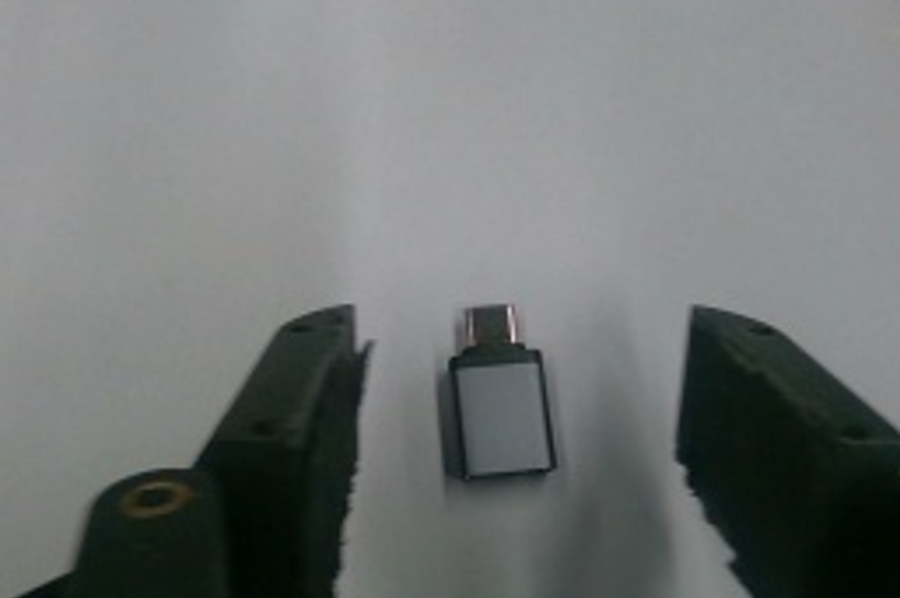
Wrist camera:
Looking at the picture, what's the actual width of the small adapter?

1.4 centimetres.

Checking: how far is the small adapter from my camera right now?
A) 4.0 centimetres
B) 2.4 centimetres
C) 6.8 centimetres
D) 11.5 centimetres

D) 11.5 centimetres

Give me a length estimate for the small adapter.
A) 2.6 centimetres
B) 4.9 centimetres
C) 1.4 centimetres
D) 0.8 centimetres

A) 2.6 centimetres

